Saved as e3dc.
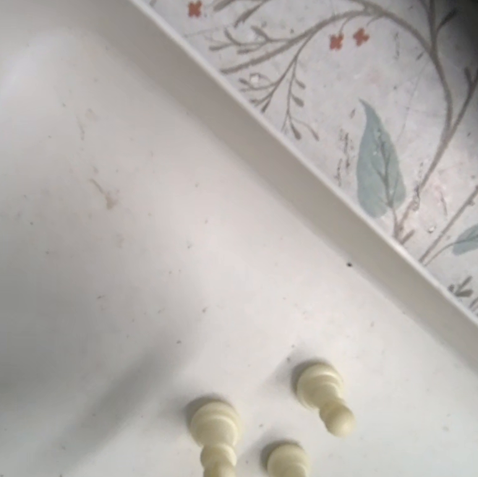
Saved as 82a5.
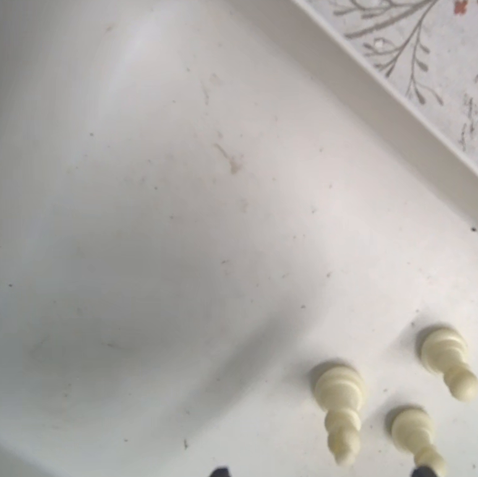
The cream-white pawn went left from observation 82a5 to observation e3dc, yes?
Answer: yes
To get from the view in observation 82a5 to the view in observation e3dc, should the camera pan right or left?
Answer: right
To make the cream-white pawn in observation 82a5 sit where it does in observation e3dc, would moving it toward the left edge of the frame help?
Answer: yes
